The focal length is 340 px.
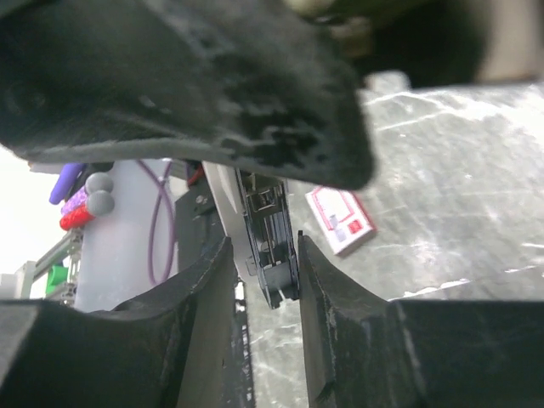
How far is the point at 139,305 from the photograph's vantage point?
7.2 centimetres

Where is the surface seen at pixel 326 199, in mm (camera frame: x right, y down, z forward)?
(43, -3, 300)

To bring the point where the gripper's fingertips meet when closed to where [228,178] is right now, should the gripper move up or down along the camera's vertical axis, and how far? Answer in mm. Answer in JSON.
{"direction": "up", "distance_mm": 27}

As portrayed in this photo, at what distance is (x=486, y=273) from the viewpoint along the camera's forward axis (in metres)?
0.213

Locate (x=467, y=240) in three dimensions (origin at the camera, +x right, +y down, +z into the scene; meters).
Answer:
(0.129, 0.026, 0.226)

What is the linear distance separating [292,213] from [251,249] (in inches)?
8.46

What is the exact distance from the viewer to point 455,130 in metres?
0.250

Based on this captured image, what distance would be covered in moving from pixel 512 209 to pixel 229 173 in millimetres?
193

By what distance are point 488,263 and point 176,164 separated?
44.2 centimetres

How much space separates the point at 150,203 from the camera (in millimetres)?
551

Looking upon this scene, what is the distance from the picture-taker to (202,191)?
44.9cm

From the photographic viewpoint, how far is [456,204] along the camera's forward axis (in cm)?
23.6

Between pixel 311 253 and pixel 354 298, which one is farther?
pixel 311 253

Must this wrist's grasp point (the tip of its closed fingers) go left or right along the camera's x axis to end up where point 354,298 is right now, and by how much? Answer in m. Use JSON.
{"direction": "right", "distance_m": 0.023}

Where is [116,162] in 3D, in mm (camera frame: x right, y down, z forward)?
(-343, -84, 705)

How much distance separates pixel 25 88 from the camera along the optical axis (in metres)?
0.063

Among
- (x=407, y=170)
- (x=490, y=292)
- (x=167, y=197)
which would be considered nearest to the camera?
(x=490, y=292)

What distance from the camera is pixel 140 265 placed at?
52.2cm

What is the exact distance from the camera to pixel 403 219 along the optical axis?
26.0 centimetres

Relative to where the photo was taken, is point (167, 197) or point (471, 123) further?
point (167, 197)

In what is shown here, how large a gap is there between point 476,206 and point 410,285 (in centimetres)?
7.2

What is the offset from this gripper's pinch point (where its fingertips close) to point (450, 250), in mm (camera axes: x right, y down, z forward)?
(126, 15, 82)

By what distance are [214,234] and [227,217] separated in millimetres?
297

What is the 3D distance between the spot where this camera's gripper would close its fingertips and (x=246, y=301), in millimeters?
224

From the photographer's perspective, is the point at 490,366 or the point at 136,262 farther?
the point at 136,262

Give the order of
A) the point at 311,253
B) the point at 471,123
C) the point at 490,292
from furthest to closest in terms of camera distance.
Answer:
the point at 471,123 → the point at 490,292 → the point at 311,253
